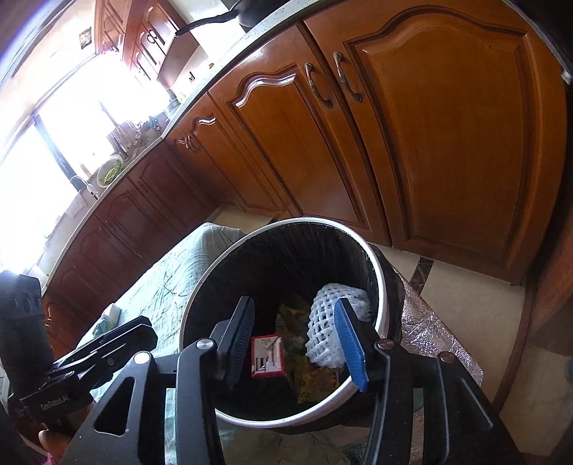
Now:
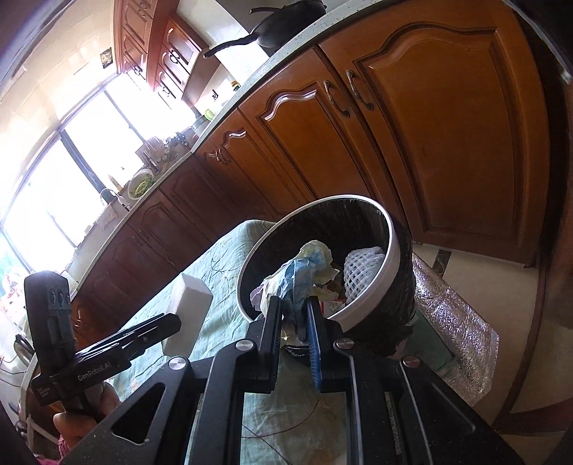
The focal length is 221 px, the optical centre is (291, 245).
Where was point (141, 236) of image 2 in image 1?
[108, 227]
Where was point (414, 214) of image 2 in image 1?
[396, 221]
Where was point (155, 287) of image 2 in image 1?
[123, 280]
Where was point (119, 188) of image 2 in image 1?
[89, 175]
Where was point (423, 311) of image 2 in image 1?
[402, 337]
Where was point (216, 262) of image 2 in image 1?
[168, 278]
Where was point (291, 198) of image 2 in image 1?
[261, 191]
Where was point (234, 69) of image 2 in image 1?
[209, 50]
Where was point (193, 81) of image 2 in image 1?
[169, 62]
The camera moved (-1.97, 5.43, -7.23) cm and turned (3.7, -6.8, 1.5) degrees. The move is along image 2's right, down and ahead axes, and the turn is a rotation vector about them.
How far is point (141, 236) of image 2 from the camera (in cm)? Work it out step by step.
Match in image 1: (108, 227)
Lens distortion: too large to triangulate
Depth by eye ≈ 134.3 cm
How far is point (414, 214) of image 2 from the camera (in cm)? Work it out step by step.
Match in image 1: (396, 221)
Lens distortion: too large to triangulate
Depth by eye ≈ 60.6 cm
